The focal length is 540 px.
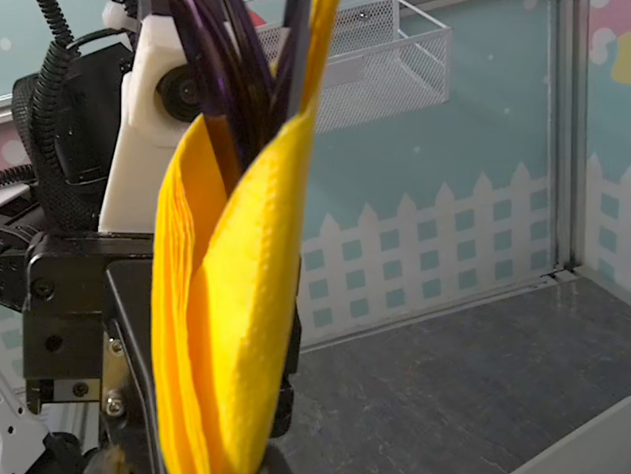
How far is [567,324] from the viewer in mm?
812

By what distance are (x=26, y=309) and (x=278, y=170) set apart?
0.135 meters

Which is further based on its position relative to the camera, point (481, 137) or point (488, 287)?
point (488, 287)

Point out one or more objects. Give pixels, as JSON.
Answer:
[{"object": "utensils", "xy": [220, 37]}]

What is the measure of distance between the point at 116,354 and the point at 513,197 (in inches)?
32.83

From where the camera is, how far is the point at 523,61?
0.834m

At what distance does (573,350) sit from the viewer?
76.8cm

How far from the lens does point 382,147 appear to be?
822 millimetres

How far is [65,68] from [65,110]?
1.8 centimetres

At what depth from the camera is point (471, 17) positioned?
0.787m

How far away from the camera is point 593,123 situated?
856 mm

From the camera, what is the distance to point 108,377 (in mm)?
173

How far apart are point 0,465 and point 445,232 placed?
693mm

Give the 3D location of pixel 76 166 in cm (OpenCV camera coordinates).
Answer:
(-11.3, -3.1, 23.3)

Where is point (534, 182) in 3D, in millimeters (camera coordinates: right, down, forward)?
(321, -84, 919)

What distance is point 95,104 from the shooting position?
0.222 m

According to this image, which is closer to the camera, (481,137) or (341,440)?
(341,440)

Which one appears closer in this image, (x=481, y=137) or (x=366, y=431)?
(x=366, y=431)
